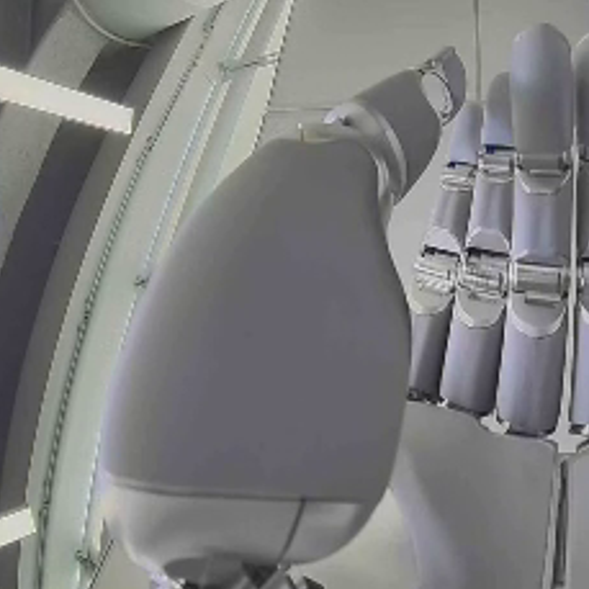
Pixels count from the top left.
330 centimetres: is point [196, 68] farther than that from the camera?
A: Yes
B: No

B

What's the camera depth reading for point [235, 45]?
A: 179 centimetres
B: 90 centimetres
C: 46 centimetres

A

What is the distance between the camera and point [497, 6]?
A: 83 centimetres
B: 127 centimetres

A

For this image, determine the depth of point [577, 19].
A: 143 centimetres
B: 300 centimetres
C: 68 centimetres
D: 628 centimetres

C

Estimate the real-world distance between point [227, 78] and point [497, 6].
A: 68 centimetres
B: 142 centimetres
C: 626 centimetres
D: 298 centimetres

B

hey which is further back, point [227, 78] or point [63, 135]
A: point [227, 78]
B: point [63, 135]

A

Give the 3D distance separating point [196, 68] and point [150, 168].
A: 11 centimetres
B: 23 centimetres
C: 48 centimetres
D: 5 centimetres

C

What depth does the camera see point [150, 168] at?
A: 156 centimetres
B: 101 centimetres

A

